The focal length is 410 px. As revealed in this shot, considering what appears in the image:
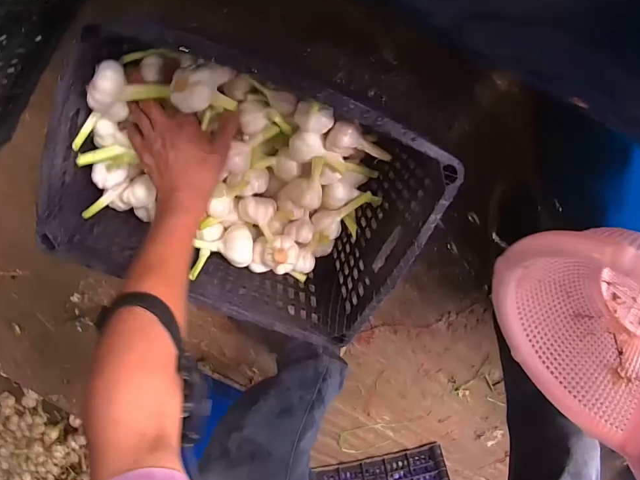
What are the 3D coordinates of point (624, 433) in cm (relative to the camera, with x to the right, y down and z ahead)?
(27.0, 15.4, 24.5)

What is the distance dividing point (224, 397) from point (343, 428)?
380 millimetres

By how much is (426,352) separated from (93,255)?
71.9cm

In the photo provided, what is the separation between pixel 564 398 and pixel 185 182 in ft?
1.387

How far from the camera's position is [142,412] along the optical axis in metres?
0.235

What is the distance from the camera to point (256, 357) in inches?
32.68

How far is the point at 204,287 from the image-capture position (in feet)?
1.615

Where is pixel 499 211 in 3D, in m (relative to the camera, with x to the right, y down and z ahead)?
(0.331, -0.059, 0.694)

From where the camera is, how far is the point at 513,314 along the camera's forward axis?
0.306 meters

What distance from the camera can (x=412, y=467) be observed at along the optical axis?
1.015m

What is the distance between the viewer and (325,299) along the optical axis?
1.871ft

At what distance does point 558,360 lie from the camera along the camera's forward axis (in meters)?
0.314

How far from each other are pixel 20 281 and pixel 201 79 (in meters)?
0.633

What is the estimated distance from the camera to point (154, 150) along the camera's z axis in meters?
0.407

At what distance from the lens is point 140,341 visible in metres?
0.259

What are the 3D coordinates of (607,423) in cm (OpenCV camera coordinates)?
(26.3, 15.2, 26.5)
